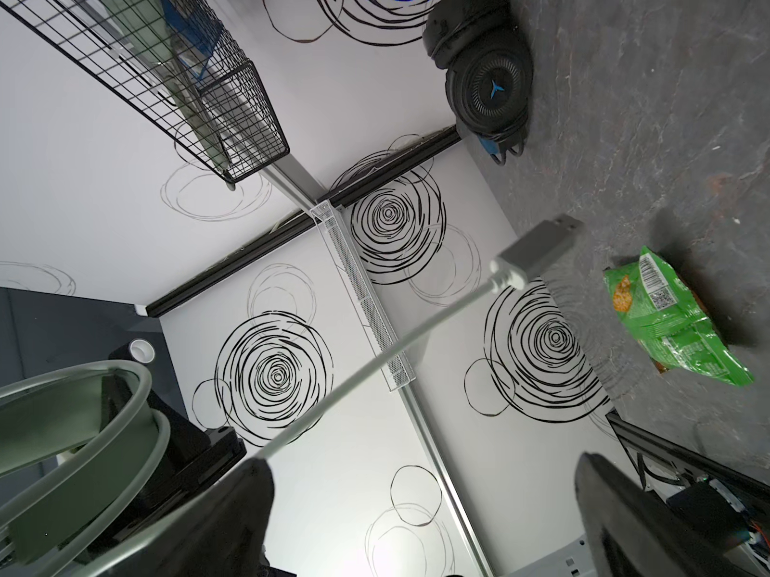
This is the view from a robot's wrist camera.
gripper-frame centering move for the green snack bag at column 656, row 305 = Right: 21.8 cm; down: 6.0 cm.
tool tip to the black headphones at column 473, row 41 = 40.5 cm.
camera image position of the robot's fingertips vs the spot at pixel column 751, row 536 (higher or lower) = Higher.
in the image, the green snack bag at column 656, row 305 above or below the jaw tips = Above.
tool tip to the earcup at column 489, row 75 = 39.2 cm.
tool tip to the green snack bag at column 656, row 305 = 29.8 cm.
